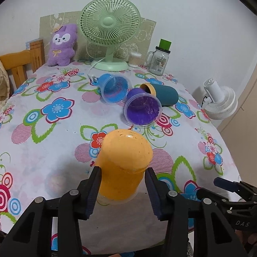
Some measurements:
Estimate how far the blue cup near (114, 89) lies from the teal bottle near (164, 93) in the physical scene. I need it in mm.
Close to 139 millimeters.

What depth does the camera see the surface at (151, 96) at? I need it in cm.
Roughly 22 centimeters from the viewpoint.

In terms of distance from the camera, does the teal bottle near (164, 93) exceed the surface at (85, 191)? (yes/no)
yes

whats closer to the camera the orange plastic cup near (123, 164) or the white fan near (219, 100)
the orange plastic cup

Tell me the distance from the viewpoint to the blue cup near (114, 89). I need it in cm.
It's about 34 centimeters away.

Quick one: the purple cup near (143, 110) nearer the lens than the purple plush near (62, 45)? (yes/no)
yes

